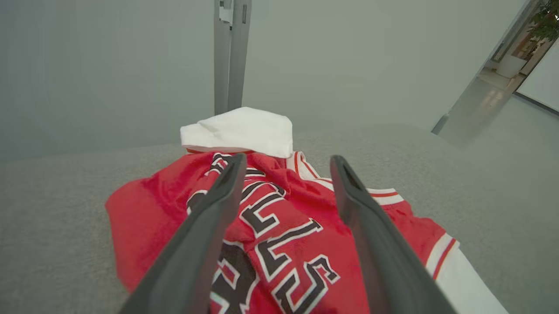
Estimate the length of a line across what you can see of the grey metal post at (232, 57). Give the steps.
Actual span ≈ 7.6 cm
Edge pixels: (213, 57), (246, 57)
Span in pixels = 246 - 213 = 33 px
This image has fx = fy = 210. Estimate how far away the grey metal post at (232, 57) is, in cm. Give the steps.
Distance from the camera = focal length × actual span / span in pixels = 210 × 7.6 / 33 = 48.4 cm
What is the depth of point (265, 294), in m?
0.13
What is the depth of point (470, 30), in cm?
71.0
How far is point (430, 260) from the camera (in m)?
0.19
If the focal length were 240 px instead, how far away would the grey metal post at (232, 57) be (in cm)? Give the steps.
Distance from the camera = focal length × actual span / span in pixels = 240 × 7.6 / 33 = 55.3 cm
